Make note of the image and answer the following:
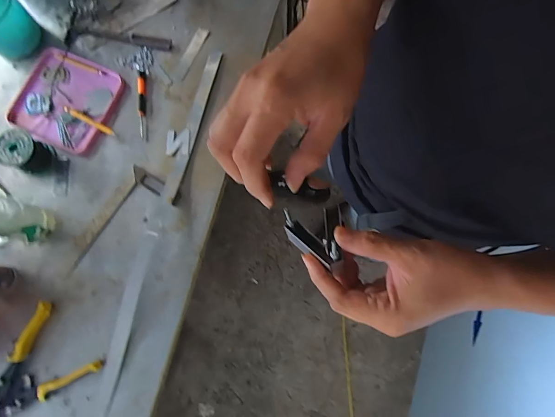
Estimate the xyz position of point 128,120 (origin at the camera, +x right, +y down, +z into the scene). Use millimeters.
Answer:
(-297, -176, 704)

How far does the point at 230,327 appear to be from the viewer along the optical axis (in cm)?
136.0

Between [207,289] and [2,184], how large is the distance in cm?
81.8

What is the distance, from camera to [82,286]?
0.647 m

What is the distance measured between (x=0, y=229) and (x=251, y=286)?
890 millimetres

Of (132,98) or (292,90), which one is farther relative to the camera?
(132,98)

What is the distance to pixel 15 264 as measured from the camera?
0.662m

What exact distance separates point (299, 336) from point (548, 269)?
116.6 cm

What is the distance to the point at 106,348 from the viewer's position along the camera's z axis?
63.6cm

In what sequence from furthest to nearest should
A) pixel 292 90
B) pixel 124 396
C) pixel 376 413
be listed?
pixel 376 413
pixel 124 396
pixel 292 90

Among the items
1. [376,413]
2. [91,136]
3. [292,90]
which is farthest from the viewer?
[376,413]

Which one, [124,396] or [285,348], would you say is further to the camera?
[285,348]

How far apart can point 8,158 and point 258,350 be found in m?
1.021

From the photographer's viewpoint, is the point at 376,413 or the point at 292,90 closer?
the point at 292,90

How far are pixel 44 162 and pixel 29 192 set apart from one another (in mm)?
65

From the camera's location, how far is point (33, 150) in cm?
64.8

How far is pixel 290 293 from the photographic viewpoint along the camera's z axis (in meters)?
1.356

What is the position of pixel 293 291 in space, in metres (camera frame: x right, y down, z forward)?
(0.063, 0.324, 1.362)

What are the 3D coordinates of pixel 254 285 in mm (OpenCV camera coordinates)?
(-89, 300, 1361)

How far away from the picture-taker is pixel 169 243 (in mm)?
664

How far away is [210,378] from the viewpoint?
4.283 feet

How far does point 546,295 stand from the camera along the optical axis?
0.267 m

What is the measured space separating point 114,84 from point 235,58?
9.98 inches
